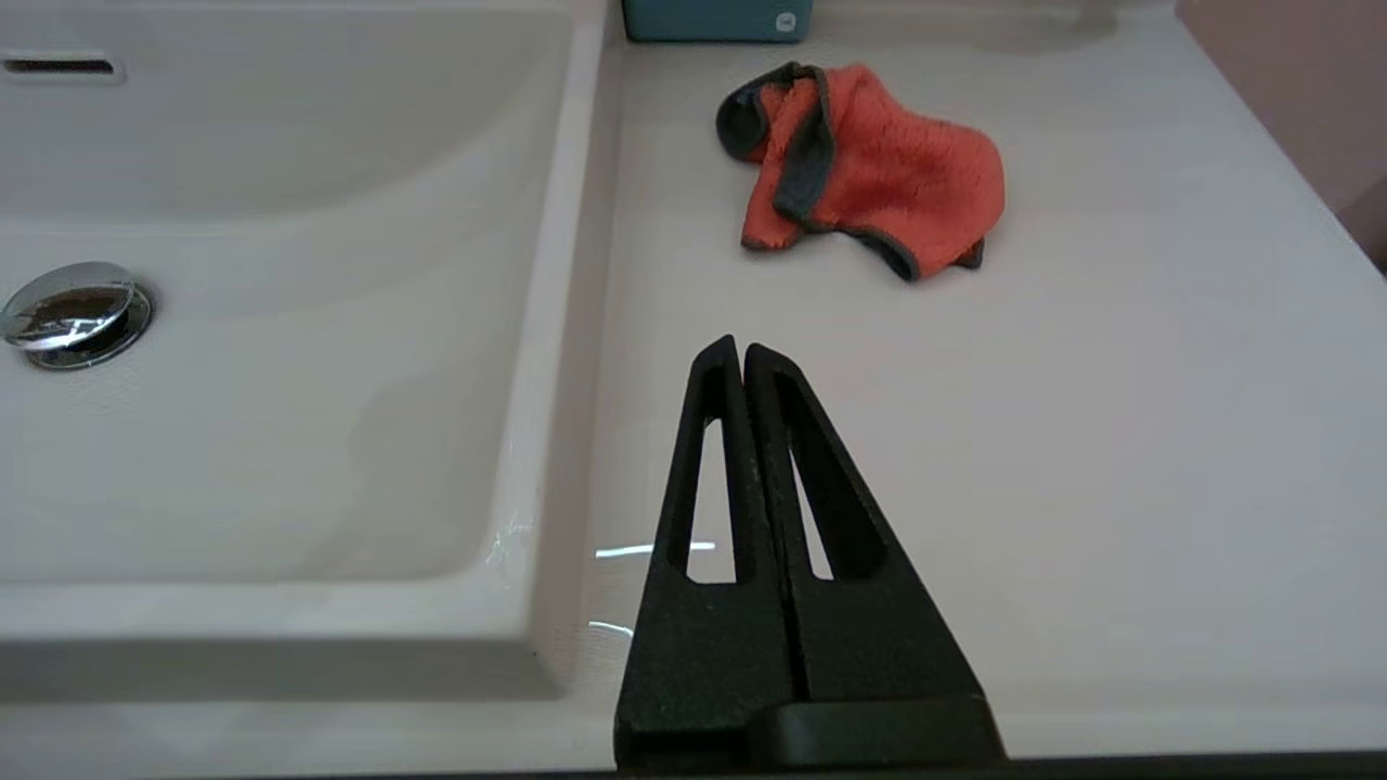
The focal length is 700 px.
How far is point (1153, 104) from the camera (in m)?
0.403
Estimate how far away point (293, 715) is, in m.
0.233
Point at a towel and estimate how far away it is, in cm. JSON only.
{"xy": [867, 172], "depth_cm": 31.9}
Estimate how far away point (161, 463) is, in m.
0.344
